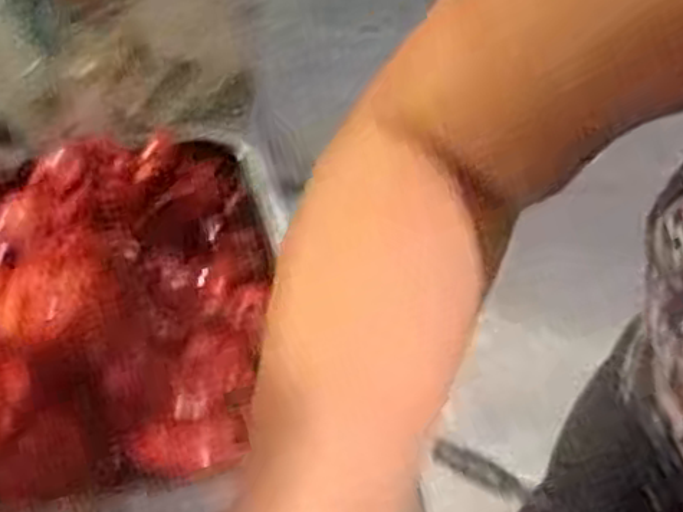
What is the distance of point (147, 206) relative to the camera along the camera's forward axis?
59.8 cm

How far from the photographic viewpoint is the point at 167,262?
1.912 feet

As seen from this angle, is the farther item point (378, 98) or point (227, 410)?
point (227, 410)

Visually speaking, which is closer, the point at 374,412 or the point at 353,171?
the point at 374,412

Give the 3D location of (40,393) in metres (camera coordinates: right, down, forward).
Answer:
(-0.157, 0.072, 0.485)

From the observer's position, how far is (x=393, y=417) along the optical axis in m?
0.345

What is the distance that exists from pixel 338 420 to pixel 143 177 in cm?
32.1

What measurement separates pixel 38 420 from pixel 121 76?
1.040 meters

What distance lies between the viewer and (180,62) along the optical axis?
4.775 feet

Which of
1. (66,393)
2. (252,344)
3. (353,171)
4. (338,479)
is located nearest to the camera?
(338,479)

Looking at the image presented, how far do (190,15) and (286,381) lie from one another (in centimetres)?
115.9

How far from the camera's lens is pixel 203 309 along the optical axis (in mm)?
574

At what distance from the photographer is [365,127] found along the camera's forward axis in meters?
0.385

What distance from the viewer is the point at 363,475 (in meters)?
0.329

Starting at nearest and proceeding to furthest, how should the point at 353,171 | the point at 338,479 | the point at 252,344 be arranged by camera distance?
the point at 338,479, the point at 353,171, the point at 252,344

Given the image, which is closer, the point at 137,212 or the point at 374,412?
the point at 374,412

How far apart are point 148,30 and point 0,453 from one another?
3.471ft

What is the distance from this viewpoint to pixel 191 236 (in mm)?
603

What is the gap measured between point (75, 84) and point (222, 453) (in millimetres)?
1062

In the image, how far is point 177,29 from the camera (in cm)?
142.1

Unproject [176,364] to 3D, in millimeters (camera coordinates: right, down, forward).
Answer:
(-93, 61, 534)

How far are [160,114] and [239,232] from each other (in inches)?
35.33

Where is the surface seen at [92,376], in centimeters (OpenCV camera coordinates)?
(-13.4, 6.5, 50.3)
